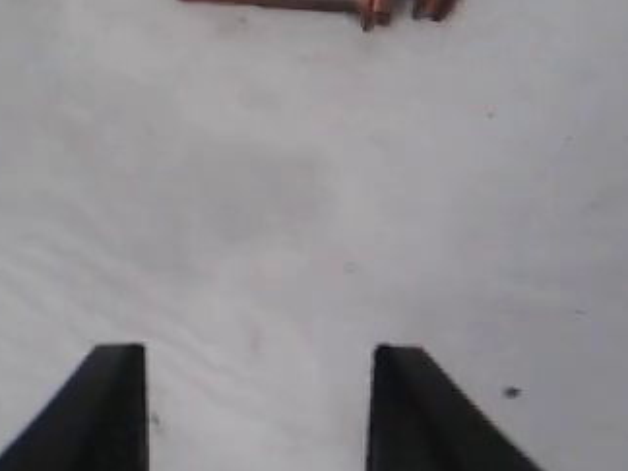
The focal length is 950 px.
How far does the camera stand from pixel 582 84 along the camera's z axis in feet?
1.075

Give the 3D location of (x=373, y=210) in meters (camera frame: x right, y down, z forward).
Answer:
(0.019, -0.008, 0.315)

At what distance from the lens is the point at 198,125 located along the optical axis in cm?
30.8

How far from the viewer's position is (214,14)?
0.311 meters

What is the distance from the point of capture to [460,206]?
319 mm

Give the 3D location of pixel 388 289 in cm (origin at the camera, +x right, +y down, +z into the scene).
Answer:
(2.4, 1.7, 31.4)

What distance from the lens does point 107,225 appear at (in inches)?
11.91

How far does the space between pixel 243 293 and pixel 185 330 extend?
0.86 inches

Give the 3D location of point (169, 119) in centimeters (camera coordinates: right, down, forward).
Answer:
(-4.7, -3.8, 30.7)

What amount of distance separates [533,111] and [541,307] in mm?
65

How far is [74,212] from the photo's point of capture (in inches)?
11.86

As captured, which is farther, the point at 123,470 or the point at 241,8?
the point at 241,8

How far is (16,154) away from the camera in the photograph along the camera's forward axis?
30.0cm

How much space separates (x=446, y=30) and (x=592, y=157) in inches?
2.54

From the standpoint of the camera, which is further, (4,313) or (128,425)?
(4,313)

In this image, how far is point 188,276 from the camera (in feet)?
1.002

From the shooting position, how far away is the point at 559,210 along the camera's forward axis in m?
0.323

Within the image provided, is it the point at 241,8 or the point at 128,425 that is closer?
the point at 128,425

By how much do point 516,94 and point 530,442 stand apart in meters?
0.113

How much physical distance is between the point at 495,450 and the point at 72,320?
0.226 meters
